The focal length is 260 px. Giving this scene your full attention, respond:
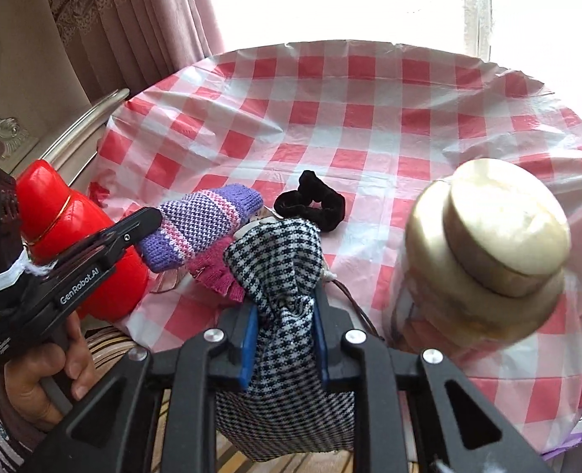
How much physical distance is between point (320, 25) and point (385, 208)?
0.480 metres

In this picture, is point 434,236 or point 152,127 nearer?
point 434,236

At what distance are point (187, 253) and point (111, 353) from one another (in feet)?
0.664

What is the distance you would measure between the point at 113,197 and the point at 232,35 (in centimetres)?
52.1

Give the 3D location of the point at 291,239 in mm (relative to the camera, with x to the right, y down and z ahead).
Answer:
(0, 1, 121)

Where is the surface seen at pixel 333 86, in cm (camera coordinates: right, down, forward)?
(8.8, -30.3, 45.8)

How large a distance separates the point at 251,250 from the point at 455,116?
46.5cm

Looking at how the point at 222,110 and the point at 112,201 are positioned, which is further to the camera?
the point at 222,110

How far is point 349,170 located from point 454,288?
0.310m

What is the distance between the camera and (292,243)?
4.72 inches

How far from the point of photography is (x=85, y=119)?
0.375m

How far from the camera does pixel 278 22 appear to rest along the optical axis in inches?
19.02

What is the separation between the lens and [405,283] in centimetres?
16.7

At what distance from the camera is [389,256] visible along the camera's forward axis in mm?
292

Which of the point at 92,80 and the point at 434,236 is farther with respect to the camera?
the point at 92,80

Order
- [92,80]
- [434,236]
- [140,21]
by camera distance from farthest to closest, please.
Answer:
[92,80] → [140,21] → [434,236]

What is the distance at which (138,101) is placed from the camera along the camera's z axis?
395 millimetres

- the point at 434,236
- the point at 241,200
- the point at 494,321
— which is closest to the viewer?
the point at 494,321

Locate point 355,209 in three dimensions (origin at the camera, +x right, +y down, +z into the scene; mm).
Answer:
(88, -36, 346)

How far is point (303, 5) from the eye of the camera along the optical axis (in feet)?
1.414

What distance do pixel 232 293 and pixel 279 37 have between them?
0.621 m

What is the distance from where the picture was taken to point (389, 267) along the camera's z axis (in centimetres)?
28.5

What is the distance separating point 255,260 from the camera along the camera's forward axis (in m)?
0.117
